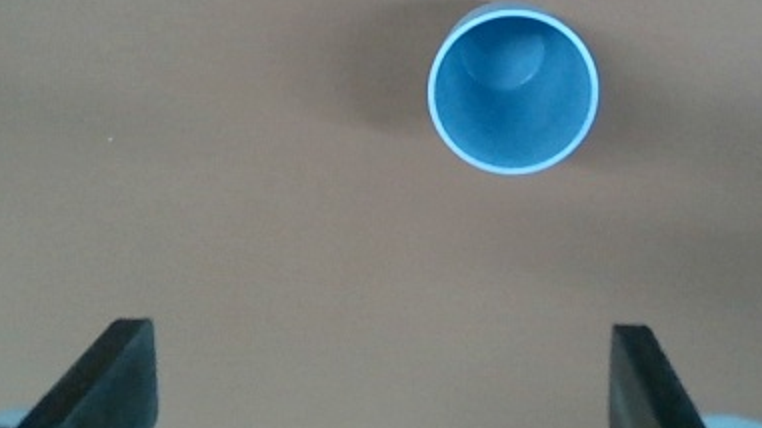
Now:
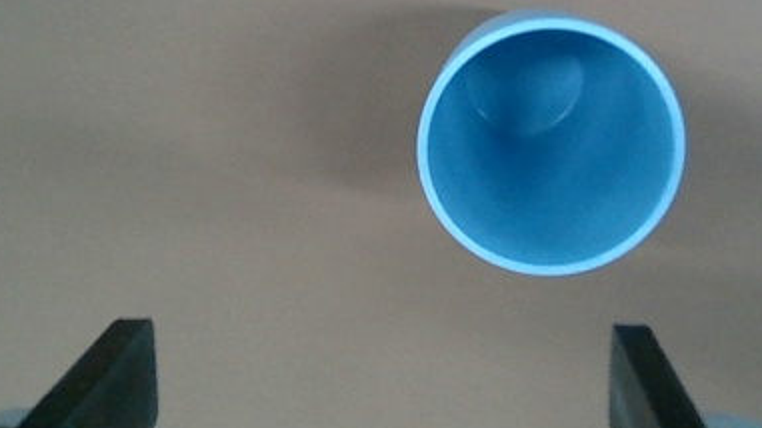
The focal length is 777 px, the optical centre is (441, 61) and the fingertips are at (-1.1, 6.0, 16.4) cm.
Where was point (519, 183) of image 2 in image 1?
[496, 122]
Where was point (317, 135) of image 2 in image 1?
[352, 90]
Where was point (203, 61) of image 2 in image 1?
[269, 34]
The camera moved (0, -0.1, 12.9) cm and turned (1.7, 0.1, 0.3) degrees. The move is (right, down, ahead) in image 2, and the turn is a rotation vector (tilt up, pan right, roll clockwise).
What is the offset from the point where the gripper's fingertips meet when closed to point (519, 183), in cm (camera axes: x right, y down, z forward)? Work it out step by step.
Match in image 1: (496, 122)
Lens distortion: small
With the camera's turn undone = (496, 122) rotated by (-1.7, -0.1, -0.3) degrees = (495, 145)
Disparity in y = 145 − 183 = -38 px
Pixels from centre = 145 − 61 = 84 px
Depth = (focal length × move down − pixels from centre × move ahead) / disparity = (777 × (-0.1) − 84 × 12.9) / (-38) = (-77.7 − 1083.6) / (-38) = -1161.3 / (-38) = 30.6 cm
Right of the camera = (x − centre x) × depth / focal length = (519 − 441) × 30.6 / 777 = 3.1 cm
Down from the camera = (y − centre y) × depth / focal length = (183 − 61) × 30.6 / 777 = 4.8 cm
Offset = (right, down, depth) − fingertips = (3.1, 4.8, 30.6) − (-1.1, 6.0, 16.4) = (4.2, -1.2, 14.2) cm
If I closed now, would that point be between the fingertips? no
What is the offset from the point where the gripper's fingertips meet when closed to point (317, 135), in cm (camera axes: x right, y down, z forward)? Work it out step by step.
Match in image 1: (352, 90)
Lens distortion: small
With the camera's turn undone = (352, 90) rotated by (-1.7, -0.1, -0.3) degrees = (351, 114)
Disparity in x = 351 − 317 = 34 px
Pixels from centre = 351 − 441 = -90 px
Depth = (focal length × move right − pixels from centre × move ahead) / disparity = (777 × 0 − (-90) × 12.9) / 34 = (0 − (-1161)) / 34 = 1161 / 34 = 34.1 cm
Right of the camera = (x − centre x) × depth / focal length = (317 − 441) × 34.1 / 777 = -5.4 cm
Down from the camera = (y − centre y) × depth / focal length = (135 − 61) × 34.1 / 777 = 3.2 cm
Offset = (right, down, depth) − fingertips = (-5.4, 3.2, 34.1) − (-1.1, 6.0, 16.4) = (-4.3, -2.8, 17.7) cm
If I closed now, would that point be between the fingertips? no
